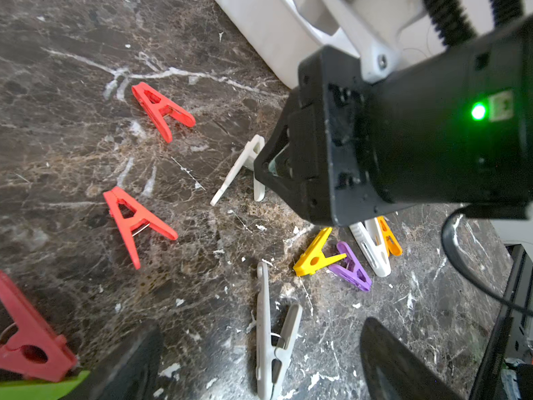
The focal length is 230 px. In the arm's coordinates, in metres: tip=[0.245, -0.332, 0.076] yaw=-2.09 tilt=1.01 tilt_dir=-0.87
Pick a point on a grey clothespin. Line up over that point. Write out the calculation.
Grey clothespin: pixel (264, 344)
Spot straight below the gripper: (210, 327)
Error right in the image ~ 0.032 m
Error up in the image ~ -0.010 m
Image right, in the arm's axes = (cos(yaw), sin(yaw)) = (cos(-2.09), sin(-2.09)) = (-0.496, -0.868)
Image up, in the arm's axes = (-sin(yaw), cos(yaw)) = (0.868, -0.496)
Move = error right * image right + error up * image up = 0.032 * (-0.496, -0.868) + (-0.010) * (0.868, -0.496) = (-0.025, -0.023) m
Goal = tip + move = (0.245, -0.332) + (-0.025, -0.023) = (0.220, -0.355) m
Distance to move = sqrt((-0.025)**2 + (-0.023)**2) = 0.034 m
Lined up to begin with (within 0.02 m)? 0.034 >= 0.02, so no
